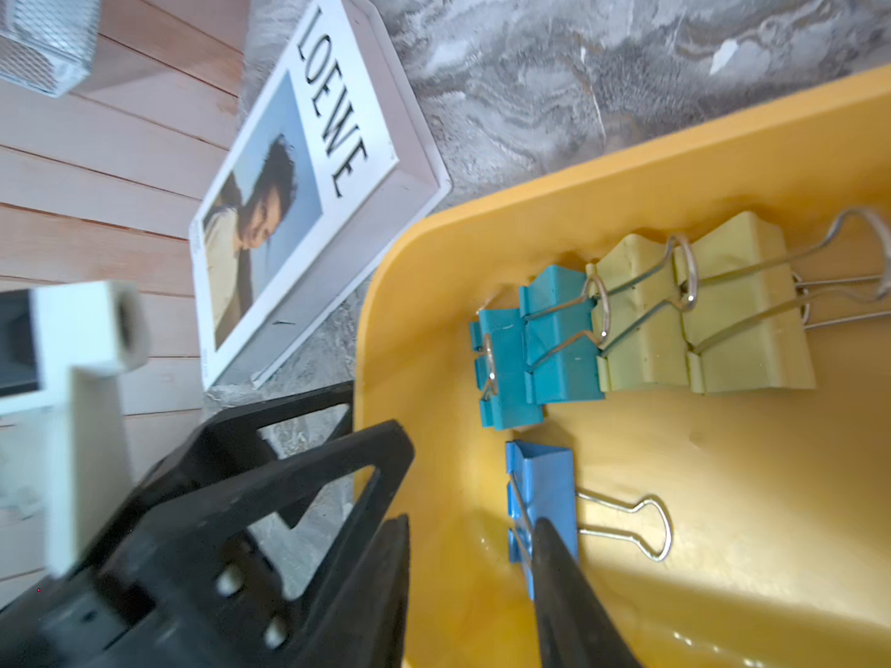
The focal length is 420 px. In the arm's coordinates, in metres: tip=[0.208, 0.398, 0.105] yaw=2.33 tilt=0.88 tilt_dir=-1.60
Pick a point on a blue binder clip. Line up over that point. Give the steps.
Blue binder clip: pixel (542, 483)
Spot straight below the gripper: (625, 461)
Gap right in the image ≈ -0.027 m
Gap up in the image ≈ -0.009 m
Image right, in the arm's axes = (cos(yaw), sin(yaw)) = (cos(2.33), sin(2.33)) = (-0.688, 0.725)
Image up, in the arm's axes = (-sin(yaw), cos(yaw)) = (-0.725, -0.688)
Move = gap right × image right + gap up × image up = -0.027 × (-0.688, 0.725) + (-0.009) × (-0.725, -0.688) = (0.025, -0.013) m
Target = tip + move = (0.208, 0.398) + (0.025, -0.013) = (0.233, 0.385) m
Distance to move = √(0.025² + (-0.013)²) = 0.028 m
Lined up to begin with (within 0.02 m)? 0.028 ≥ 0.02, so no
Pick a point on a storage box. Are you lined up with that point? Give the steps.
Storage box: pixel (800, 129)
Spot straight below the gripper: (625, 461)
Gap right in the image ≈ 0.063 m
Gap up in the image ≈ 0.088 m
Image right, in the arm's axes = (cos(yaw), sin(yaw)) = (cos(2.33), sin(2.33)) = (-0.688, 0.725)
Image up, in the arm's axes = (-sin(yaw), cos(yaw)) = (-0.725, -0.688)
Move = gap right × image right + gap up × image up = 0.063 × (-0.688, 0.725) + 0.088 × (-0.725, -0.688) = (-0.107, -0.015) m
Target = tip + move = (0.208, 0.398) + (-0.107, -0.015) = (0.101, 0.383) m
Distance to move = √((-0.107)² + (-0.015)²) = 0.108 m
Lined up (within 0.02 m)? 0.108 ≥ 0.02, so no
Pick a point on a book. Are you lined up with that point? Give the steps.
Book: pixel (298, 193)
Spot straight below the gripper: (625, 461)
Gap right in the image ≈ -0.195 m
Gap up in the image ≈ 0.137 m
Image right, in the arm's axes = (cos(yaw), sin(yaw)) = (cos(2.33), sin(2.33)) = (-0.688, 0.725)
Image up, in the arm's axes = (-sin(yaw), cos(yaw)) = (-0.725, -0.688)
Move = gap right × image right + gap up × image up = -0.195 × (-0.688, 0.725) + 0.137 × (-0.725, -0.688) = (0.035, -0.236) m
Target = tip + move = (0.208, 0.398) + (0.035, -0.236) = (0.243, 0.162) m
Distance to move = √(0.035² + (-0.236)²) = 0.239 m
Lined up (within 0.02 m)? 0.239 ≥ 0.02, so no
